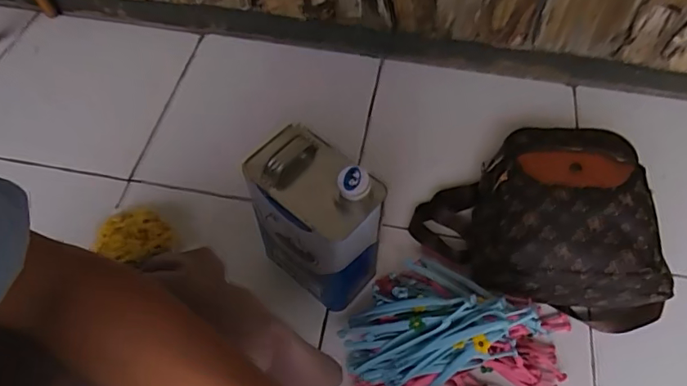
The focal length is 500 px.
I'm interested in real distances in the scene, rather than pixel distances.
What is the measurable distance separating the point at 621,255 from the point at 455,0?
1.738 feet

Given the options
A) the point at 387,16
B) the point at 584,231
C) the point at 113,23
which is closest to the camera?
the point at 584,231

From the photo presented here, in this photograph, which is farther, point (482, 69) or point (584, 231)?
point (482, 69)

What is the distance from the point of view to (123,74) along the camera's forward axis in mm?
1147

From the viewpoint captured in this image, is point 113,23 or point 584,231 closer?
point 584,231

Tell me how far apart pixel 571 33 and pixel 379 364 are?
0.70 meters

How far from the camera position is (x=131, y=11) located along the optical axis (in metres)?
1.05

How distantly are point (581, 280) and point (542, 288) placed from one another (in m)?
0.05

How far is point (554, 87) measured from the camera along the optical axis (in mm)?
982

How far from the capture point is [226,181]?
126.3cm

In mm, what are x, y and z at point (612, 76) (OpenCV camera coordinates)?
(517, -223, 961)

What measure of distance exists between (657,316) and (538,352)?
0.19m

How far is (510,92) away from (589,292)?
46.9 centimetres

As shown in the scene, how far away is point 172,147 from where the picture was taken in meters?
1.24

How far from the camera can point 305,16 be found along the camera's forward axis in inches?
38.74

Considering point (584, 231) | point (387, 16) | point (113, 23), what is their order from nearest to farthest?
point (584, 231), point (387, 16), point (113, 23)

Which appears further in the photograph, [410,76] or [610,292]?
[410,76]

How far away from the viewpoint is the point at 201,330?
30.3 cm

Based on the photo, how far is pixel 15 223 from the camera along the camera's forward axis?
0.27 meters

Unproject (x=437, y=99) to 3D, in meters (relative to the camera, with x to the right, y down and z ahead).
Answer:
(0.199, -0.197, 1.056)

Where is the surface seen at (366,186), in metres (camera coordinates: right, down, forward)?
(0.027, -0.008, 0.582)

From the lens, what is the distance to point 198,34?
3.486ft

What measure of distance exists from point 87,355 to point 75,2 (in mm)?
992
